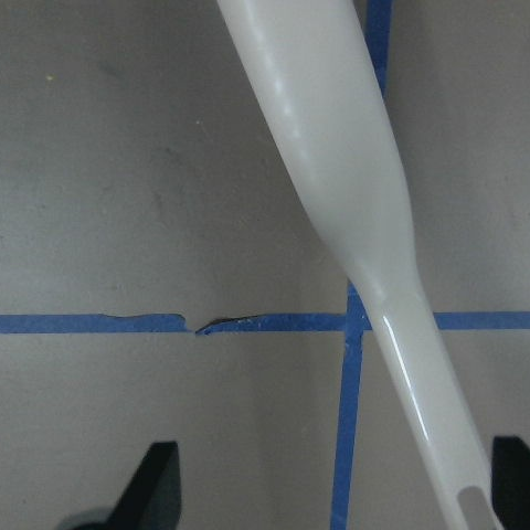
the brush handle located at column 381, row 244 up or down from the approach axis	up
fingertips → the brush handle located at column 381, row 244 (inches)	2.8
